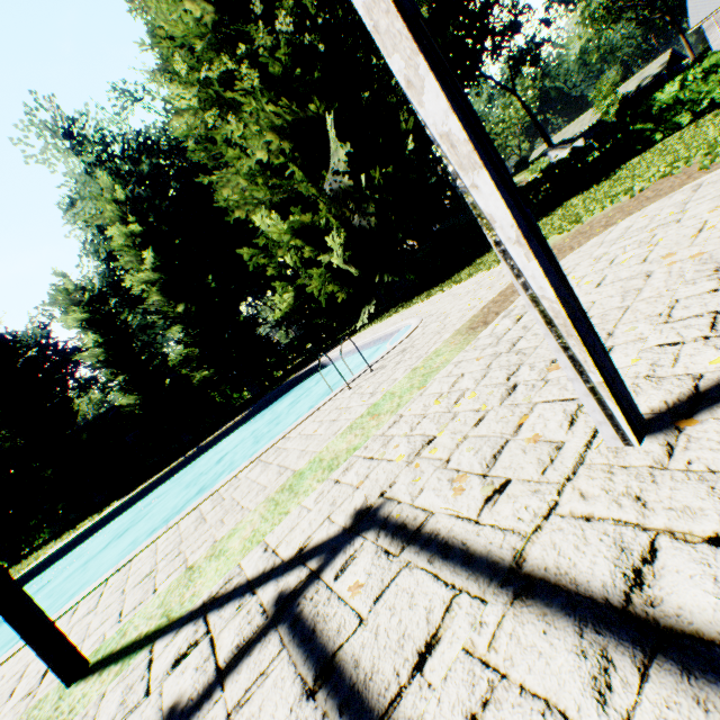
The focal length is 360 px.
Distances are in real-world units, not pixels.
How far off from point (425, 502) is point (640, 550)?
1.29 meters

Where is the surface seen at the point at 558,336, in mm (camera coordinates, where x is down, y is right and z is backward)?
(-118, 1015, -1841)

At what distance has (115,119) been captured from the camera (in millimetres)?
29391

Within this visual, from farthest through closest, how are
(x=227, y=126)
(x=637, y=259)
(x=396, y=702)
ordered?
(x=227, y=126)
(x=637, y=259)
(x=396, y=702)

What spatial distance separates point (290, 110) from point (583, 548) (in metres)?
20.2

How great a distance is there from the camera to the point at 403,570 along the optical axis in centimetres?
205

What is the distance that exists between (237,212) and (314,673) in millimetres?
22686

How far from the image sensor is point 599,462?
192 centimetres

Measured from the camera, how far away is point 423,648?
1.58 m

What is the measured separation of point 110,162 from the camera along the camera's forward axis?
2842 centimetres

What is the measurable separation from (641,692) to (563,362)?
1304 millimetres

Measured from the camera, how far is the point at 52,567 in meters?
12.6

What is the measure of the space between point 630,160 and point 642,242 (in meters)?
15.9

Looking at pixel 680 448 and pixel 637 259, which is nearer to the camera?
pixel 680 448

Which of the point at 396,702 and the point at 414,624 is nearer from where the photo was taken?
the point at 396,702

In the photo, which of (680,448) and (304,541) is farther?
(304,541)

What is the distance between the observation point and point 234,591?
2965mm

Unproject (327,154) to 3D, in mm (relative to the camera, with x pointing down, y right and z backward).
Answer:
(-10266, -1603, -18000)

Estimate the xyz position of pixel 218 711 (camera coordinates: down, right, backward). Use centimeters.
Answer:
(189, -76, -194)

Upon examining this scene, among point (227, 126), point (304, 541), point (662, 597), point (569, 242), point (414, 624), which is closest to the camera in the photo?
point (662, 597)

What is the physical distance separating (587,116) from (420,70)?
77.3 metres

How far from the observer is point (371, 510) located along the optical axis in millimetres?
2830

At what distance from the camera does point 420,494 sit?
2.63 meters
